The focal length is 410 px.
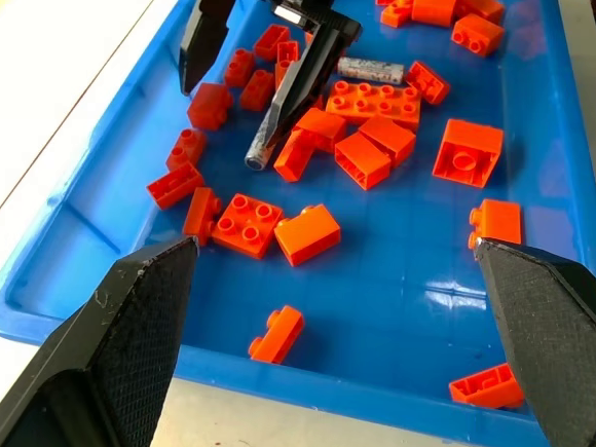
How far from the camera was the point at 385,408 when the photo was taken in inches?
5.21

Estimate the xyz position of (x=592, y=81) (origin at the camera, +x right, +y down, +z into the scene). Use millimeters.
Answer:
(201, -97, 272)

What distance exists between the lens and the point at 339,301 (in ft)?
0.667

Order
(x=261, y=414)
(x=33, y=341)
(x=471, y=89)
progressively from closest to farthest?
(x=33, y=341) < (x=261, y=414) < (x=471, y=89)

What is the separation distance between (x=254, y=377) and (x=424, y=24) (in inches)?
11.54

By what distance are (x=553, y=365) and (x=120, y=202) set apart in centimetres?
19.9

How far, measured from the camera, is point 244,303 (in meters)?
0.207

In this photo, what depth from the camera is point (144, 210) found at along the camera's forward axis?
0.761 feet

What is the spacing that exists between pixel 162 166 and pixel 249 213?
64mm

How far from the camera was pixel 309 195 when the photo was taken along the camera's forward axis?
0.774 feet

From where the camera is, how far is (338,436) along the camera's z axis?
0.175 meters

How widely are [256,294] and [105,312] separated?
0.148 meters

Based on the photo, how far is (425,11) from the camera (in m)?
0.297

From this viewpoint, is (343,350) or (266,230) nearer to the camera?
(343,350)

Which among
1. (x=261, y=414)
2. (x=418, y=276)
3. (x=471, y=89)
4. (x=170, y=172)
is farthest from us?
(x=471, y=89)

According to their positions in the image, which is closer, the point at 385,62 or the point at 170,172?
the point at 170,172

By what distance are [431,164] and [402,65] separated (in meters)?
0.077

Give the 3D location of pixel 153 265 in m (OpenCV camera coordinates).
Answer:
(-0.026, 0.008, 0.074)

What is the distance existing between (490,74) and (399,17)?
0.082 m

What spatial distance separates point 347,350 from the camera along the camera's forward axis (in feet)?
0.622

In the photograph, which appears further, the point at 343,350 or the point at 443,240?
the point at 443,240

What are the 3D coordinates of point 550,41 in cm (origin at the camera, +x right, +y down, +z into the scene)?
(13.5, -9.7, 21.2)

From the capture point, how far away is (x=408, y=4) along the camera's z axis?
12.22 inches
